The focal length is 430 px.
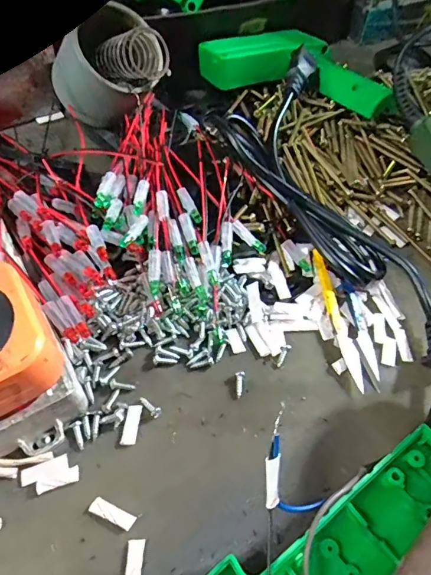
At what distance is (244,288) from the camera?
267 millimetres

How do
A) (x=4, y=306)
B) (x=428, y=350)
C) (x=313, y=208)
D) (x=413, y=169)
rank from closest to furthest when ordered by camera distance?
(x=4, y=306) < (x=428, y=350) < (x=313, y=208) < (x=413, y=169)

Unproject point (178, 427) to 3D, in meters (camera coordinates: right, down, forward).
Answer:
(-0.019, 0.074, 0.227)

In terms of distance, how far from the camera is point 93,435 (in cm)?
22.1

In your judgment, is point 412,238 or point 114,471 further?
point 412,238

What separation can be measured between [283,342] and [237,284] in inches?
1.76

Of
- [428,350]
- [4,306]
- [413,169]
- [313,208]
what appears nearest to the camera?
[4,306]

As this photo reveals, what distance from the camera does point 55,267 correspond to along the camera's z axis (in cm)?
24.2

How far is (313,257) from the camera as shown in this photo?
28.1cm

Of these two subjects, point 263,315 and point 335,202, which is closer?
point 263,315

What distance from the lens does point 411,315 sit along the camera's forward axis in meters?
0.264

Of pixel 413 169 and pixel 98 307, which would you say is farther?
pixel 413 169

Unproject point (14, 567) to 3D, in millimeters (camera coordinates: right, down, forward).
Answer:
(-89, 123, 190)

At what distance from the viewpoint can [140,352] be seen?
248 mm

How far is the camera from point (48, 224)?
0.821 feet

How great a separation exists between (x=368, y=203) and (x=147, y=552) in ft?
0.837

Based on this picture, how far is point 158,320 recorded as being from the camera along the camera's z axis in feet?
0.829

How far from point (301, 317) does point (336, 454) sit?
7.9cm

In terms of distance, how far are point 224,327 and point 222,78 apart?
0.218 m

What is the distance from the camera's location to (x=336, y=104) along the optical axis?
13.46 inches

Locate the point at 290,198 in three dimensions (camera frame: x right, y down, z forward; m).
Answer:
(0.049, -0.059, 0.284)

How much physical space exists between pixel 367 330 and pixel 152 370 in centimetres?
13.0

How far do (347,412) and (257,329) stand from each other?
67mm
